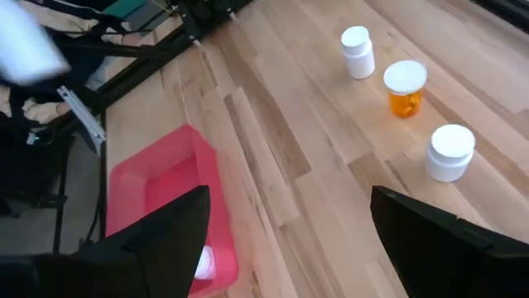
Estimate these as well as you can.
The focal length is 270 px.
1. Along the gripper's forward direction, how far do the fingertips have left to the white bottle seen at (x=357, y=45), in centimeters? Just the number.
28.3
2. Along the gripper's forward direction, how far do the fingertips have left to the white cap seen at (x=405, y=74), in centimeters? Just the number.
22.7
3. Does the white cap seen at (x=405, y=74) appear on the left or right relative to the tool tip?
right
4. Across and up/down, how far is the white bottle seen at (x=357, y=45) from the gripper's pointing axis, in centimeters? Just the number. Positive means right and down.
(10.6, -6.0)
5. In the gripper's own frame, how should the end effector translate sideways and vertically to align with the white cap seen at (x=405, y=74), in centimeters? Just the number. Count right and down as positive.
(14.8, -2.8)
